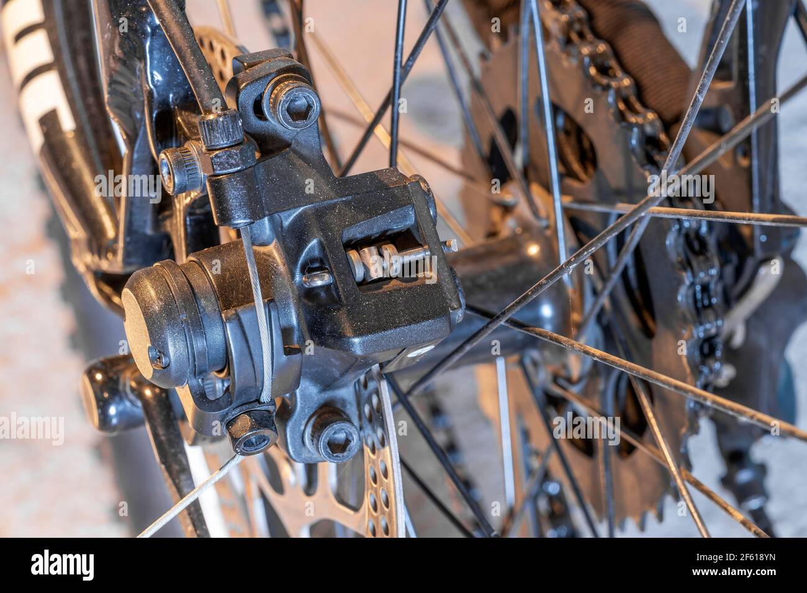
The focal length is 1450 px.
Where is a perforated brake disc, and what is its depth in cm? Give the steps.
Location: (323, 485)
Edges: (277, 514), (397, 443)
Size in pixels = √((397 - 277)² + (514 - 443)²) = 139 px
Physical size ≈ 3.7 cm
Depth = focal length · physical size / size in pixels = 1450 · 3.7 / 139 = 38.6 cm
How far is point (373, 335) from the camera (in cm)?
33.6
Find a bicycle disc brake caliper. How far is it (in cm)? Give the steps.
Location: (306, 271)
Edges: (271, 443), (306, 72)
Size in pixels = √((306 - 271)² + (443 - 72)²) = 373 px
Physical size ≈ 8.8 cm
Depth = focal length · physical size / size in pixels = 1450 · 8.8 / 373 = 34.2 cm
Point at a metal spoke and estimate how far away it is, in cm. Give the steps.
Location: (659, 458)
Edges: (551, 383), (767, 535)
Size in pixels = √((767 - 551)² + (535 - 383)²) = 264 px
Physical size ≈ 7.8 cm
Depth = focal length · physical size / size in pixels = 1450 · 7.8 / 264 = 42.8 cm
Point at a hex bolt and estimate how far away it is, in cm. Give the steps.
Location: (331, 435)
Edges: (311, 415), (352, 456)
Size in pixels = √((352 - 311)² + (456 - 415)²) = 58 px
Physical size ≈ 1.4 cm
Depth = focal length · physical size / size in pixels = 1450 · 1.4 / 58 = 35.0 cm
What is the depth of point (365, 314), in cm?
33.7
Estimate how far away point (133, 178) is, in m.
0.396
